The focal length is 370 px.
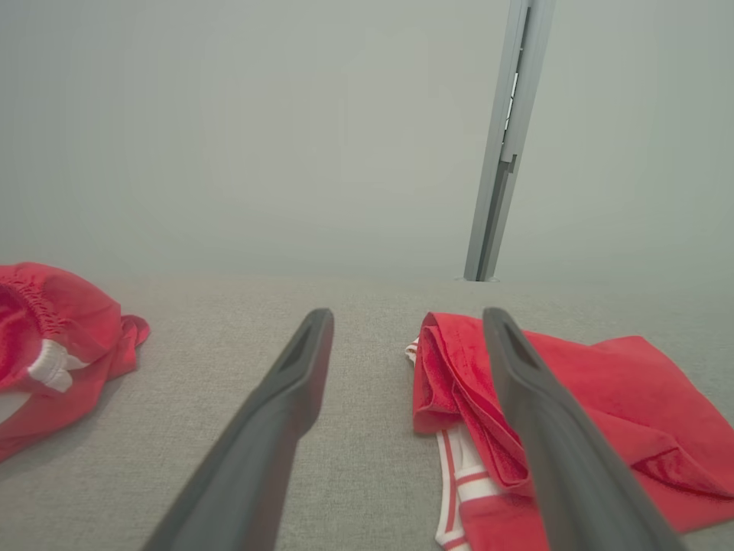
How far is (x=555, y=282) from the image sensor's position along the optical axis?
0.78m

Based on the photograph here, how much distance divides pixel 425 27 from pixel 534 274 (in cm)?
51.2

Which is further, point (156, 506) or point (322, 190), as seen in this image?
point (322, 190)

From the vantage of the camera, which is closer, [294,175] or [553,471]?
[553,471]

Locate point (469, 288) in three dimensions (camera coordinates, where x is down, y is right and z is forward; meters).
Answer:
(0.016, 0.129, 0.459)

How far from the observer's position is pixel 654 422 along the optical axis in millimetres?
212

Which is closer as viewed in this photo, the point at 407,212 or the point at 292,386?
the point at 292,386

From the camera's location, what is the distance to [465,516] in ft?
0.60

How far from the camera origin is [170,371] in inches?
11.75

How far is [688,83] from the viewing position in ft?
2.02

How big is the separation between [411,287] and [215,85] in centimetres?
47.4

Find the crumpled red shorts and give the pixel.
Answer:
[10, 337]

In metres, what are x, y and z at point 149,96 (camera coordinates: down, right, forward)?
(-0.288, -0.347, 0.650)

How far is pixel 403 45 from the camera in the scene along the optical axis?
0.61 metres

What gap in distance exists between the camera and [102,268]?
769mm

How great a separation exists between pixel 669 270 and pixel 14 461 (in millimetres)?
1046

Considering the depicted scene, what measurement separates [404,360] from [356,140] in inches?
18.76

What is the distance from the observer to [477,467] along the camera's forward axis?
20.0 centimetres
